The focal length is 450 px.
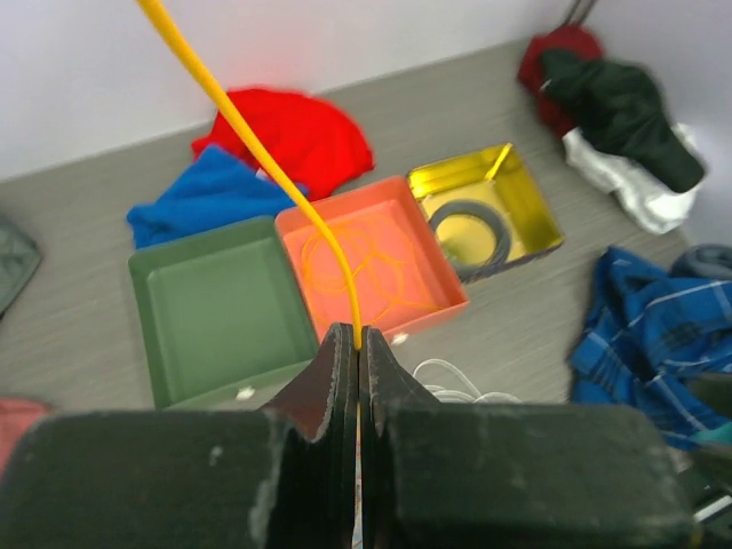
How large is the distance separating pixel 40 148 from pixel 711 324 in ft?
2.839

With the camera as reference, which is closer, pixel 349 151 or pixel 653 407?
pixel 653 407

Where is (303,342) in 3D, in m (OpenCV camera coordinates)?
(-0.080, 0.083, 0.569)

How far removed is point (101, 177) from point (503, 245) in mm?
576

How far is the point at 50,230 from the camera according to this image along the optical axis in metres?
0.597

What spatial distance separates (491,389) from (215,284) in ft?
1.246

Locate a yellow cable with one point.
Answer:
(257, 136)

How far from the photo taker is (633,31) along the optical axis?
697 mm

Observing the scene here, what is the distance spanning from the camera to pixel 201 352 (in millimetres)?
554

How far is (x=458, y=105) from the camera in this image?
2.392 feet

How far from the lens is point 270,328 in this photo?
572 millimetres

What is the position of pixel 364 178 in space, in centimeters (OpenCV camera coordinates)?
(-0.4, -14.5, 66.4)

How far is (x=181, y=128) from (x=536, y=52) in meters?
0.582

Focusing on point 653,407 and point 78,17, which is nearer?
point 78,17

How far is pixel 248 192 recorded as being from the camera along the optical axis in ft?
1.916

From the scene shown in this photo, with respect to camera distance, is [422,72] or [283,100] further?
[422,72]

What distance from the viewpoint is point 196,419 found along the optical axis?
3.4 cm

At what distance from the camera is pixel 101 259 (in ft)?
1.931
